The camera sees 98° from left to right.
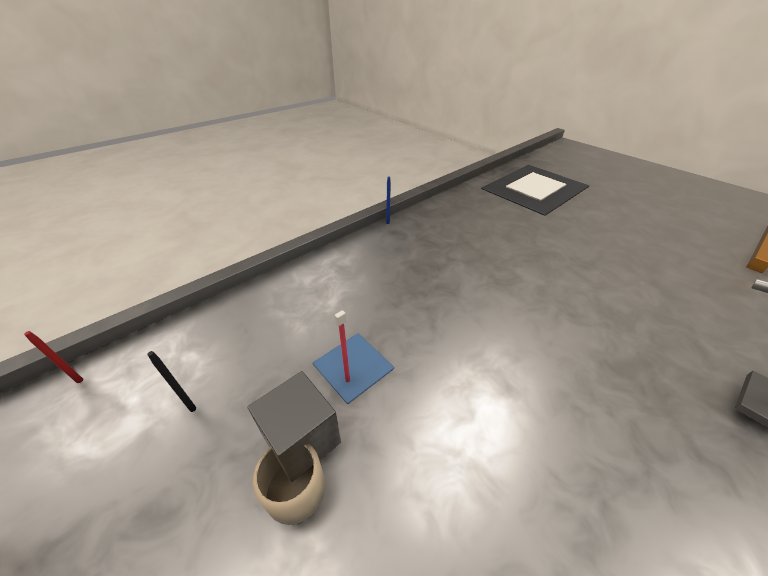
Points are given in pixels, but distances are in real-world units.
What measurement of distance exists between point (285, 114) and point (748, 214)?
4.760 metres

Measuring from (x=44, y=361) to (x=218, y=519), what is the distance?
410 millimetres

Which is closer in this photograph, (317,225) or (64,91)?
(317,225)

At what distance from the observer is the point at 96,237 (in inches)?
91.55

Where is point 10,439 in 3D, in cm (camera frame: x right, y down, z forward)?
(-52.7, 21.4, 47.2)

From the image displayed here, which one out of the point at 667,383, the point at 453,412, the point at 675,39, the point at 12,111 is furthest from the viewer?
the point at 12,111

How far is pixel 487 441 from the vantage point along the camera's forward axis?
47.6 cm

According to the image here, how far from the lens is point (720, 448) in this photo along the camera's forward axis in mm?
472

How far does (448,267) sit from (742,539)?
57.6 centimetres

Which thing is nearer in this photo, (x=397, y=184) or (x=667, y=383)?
(x=667, y=383)

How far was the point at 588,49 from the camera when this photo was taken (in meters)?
2.549

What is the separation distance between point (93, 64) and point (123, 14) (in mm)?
576

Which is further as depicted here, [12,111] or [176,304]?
[12,111]

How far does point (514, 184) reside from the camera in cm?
106.2

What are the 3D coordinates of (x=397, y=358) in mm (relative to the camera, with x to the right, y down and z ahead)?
(23, 122, 580)

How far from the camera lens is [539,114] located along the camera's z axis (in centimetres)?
301.5

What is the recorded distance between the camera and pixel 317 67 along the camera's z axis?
4.831 metres

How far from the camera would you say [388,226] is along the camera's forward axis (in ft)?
2.926

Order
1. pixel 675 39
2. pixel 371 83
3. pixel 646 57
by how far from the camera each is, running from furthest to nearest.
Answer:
pixel 371 83 > pixel 646 57 > pixel 675 39

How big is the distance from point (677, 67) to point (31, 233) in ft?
15.037

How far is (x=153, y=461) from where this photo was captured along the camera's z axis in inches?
17.81

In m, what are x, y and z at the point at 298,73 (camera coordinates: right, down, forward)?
(-1.202, -3.015, 4.699)

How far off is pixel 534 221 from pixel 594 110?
2.520 metres
